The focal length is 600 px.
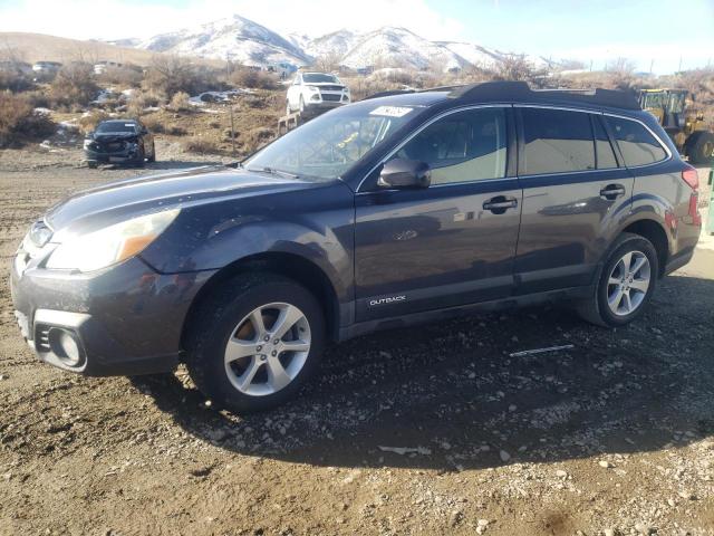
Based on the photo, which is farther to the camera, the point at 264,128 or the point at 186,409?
the point at 264,128

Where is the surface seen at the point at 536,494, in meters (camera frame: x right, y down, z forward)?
(0.86, 1.08, 2.89)

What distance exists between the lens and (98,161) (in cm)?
1762

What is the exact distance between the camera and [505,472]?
3.05 m

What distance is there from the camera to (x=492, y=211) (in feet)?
13.3

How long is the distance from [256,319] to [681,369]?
123 inches

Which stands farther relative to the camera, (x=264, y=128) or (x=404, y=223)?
(x=264, y=128)

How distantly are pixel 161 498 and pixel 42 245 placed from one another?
1.55m

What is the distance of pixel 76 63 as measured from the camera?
156 ft

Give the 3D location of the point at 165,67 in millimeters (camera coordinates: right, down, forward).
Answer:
(-13502, -14132, 42469)

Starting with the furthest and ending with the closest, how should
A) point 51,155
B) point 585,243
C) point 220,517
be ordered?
point 51,155
point 585,243
point 220,517

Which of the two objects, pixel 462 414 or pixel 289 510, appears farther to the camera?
pixel 462 414

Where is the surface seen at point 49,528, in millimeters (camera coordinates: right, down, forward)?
(-1293, 1096, 2531)

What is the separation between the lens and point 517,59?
44000mm

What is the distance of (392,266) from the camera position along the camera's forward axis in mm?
3734

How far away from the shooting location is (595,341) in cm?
480

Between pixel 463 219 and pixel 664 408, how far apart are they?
1.74 meters

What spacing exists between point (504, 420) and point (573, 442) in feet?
1.31

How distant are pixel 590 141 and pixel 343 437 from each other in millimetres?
3000

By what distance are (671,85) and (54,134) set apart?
1965 inches

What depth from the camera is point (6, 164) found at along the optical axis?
17.7 m

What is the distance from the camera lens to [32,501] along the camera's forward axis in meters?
2.70

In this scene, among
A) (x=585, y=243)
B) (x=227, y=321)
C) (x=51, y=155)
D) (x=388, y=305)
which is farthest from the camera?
(x=51, y=155)
